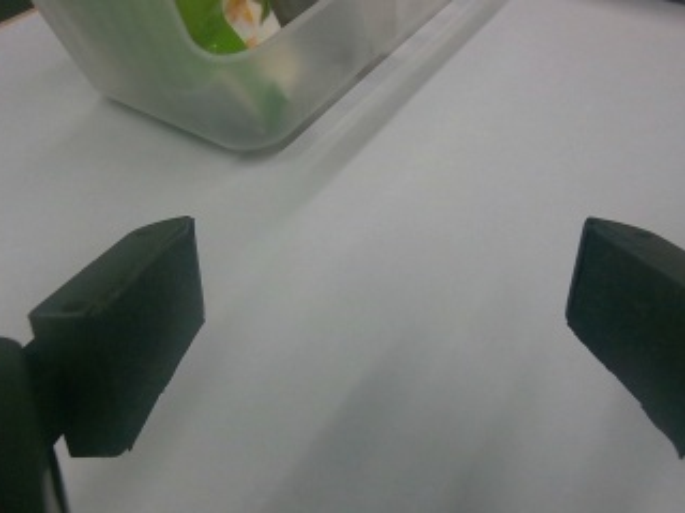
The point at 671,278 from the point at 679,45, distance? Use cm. 23.3 cm
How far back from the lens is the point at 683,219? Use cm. 16.1 cm
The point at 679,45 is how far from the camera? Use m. 0.230 m
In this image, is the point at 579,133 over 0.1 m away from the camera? yes
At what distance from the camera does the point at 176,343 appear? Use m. 0.090 m
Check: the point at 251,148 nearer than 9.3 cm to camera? no
